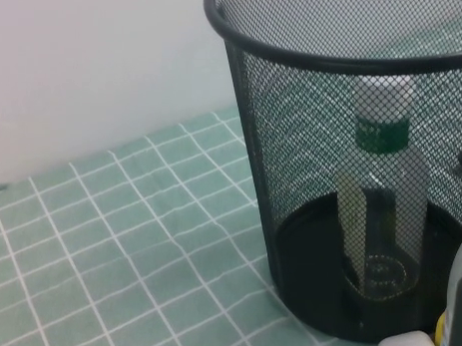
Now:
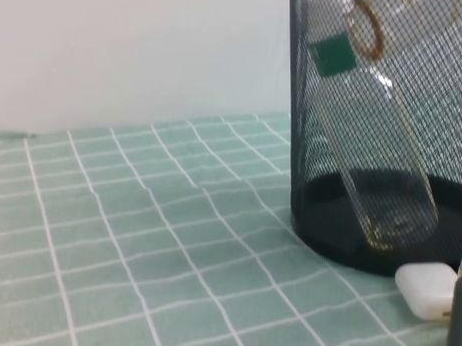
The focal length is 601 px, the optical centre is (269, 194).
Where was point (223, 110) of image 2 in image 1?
[181, 116]
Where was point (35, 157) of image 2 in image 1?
[6, 222]
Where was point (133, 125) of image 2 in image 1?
[94, 154]
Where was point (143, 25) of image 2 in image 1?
[81, 59]
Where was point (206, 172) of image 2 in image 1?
[179, 216]
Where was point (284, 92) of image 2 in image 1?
hidden
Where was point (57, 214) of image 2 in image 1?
[46, 309]
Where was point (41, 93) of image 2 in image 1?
out of view
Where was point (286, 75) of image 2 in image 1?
hidden
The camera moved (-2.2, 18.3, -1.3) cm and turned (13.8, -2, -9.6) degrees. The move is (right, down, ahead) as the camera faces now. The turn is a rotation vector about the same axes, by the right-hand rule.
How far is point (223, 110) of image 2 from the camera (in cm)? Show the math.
Match in image 1: (181, 116)
Lens distortion: small
Without the rotation = (181, 116) rotated by (-13.8, 2, 9.6) degrees = (205, 249)
Disparity in y = 249 − 110 = 139 px
Pixels from centre = 249 − 194 = 55 px
Depth = (focal length × move down − pixels from centre × move ahead) ÷ disparity = (601 × 18.3 − 55 × (-1.3)) ÷ 139 = (10998.3 − (-71.5)) ÷ 139 = 11069.8 ÷ 139 = 79.6 cm
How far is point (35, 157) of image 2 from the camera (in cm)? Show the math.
Match in image 1: (6, 222)
Lens distortion: small
Without the rotation = (6, 222) rotated by (-13.8, 2, 9.6) degrees = (9, 325)
Disparity in y = 325 − 157 = 168 px
Pixels from centre = 325 − 194 = 131 px
Depth = (focal length × move down − pixels from centre × move ahead) ÷ disparity = (601 × 18.3 − 131 × (-1.3)) ÷ 168 = (10998.3 − (-170.3)) ÷ 168 = 11168.6 ÷ 168 = 66.5 cm
